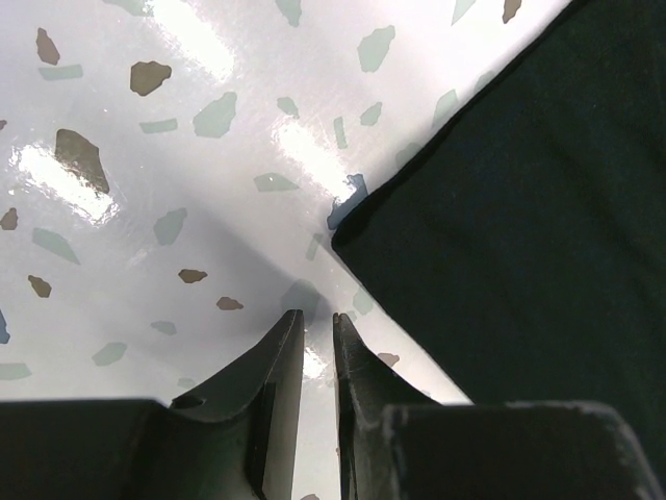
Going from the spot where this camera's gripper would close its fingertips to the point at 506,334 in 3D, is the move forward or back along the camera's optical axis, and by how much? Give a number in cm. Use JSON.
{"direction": "forward", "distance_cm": 3.5}

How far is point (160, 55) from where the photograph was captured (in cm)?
11.7

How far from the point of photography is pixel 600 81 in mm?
160

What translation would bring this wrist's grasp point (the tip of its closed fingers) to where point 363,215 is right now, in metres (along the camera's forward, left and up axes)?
(0.000, -0.017, 0.038)

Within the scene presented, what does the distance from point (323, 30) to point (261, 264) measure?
0.260ft

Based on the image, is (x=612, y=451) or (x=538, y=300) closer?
(x=612, y=451)

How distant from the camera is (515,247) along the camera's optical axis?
0.559 ft

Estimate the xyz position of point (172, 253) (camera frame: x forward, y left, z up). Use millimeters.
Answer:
(134, 55, 0)

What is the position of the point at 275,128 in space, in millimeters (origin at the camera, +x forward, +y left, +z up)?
(132, 21, 41)

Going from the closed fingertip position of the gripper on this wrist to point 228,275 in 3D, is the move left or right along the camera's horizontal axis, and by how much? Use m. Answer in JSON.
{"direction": "left", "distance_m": 0.031}

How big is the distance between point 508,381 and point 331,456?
9.0cm

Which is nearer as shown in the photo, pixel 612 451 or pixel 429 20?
pixel 612 451

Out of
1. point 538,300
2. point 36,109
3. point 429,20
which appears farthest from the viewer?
point 538,300

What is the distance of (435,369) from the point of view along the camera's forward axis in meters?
0.180

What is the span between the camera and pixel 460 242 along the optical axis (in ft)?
0.532

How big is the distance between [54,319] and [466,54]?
0.544ft

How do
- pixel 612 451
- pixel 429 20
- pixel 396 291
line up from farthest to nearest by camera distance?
pixel 396 291 → pixel 429 20 → pixel 612 451

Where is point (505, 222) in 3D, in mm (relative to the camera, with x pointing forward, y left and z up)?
(165, -68, 13)

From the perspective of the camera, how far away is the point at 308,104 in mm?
133

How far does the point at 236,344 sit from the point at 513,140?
131 mm

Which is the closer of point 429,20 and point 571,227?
point 429,20

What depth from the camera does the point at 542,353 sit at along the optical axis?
194 mm

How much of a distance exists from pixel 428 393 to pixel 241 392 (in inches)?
4.98

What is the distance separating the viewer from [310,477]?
0.577 feet

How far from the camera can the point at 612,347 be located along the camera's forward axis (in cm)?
20.7

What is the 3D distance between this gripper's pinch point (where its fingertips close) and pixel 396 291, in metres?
0.034
